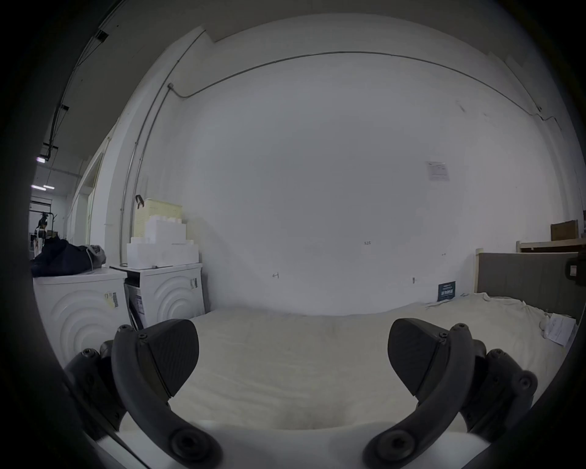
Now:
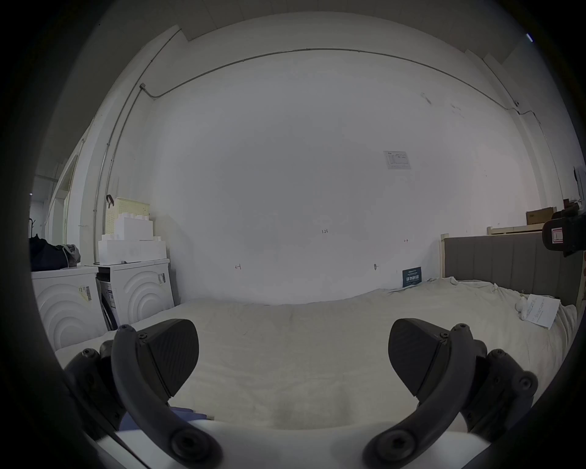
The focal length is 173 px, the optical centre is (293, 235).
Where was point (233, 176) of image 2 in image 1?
[271, 181]
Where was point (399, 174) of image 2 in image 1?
[439, 185]
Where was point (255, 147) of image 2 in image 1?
[294, 152]
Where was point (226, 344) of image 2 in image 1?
[269, 360]
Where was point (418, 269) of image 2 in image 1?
[453, 284]
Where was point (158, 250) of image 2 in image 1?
[191, 254]
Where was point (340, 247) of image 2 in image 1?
[381, 260]
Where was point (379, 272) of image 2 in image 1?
[416, 286]
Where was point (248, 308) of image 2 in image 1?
[284, 318]
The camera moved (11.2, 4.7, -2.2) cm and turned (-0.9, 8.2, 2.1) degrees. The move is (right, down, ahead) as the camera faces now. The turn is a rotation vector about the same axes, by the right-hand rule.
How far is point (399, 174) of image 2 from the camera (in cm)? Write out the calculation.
Match in image 1: (439, 185)
Lens distortion: too large to triangulate
Depth by eye ≈ 114.7 cm
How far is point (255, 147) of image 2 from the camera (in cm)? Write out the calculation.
Match in image 1: (294, 152)
Lens distortion: too large to triangulate
Depth by eye ≈ 125.3 cm
